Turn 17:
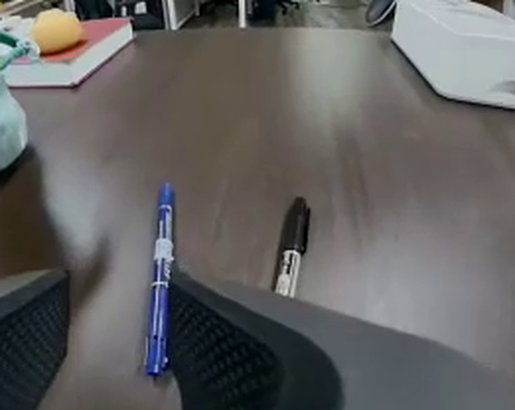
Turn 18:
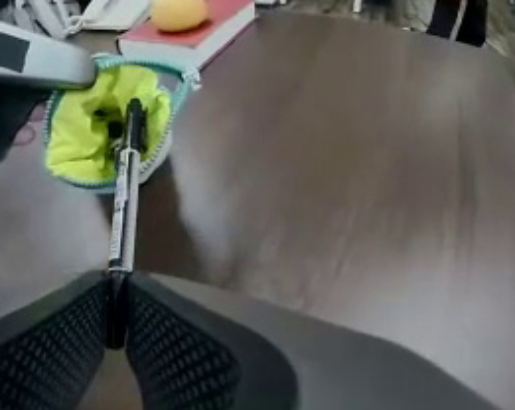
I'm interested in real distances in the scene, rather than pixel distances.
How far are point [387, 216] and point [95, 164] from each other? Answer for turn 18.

0.263 meters.

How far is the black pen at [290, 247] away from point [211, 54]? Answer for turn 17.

0.401 meters.

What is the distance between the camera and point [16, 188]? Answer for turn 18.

0.279 meters.

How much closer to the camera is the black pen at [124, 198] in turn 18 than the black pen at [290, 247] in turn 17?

0.093 meters.

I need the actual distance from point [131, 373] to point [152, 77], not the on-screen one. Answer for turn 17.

0.394 meters.

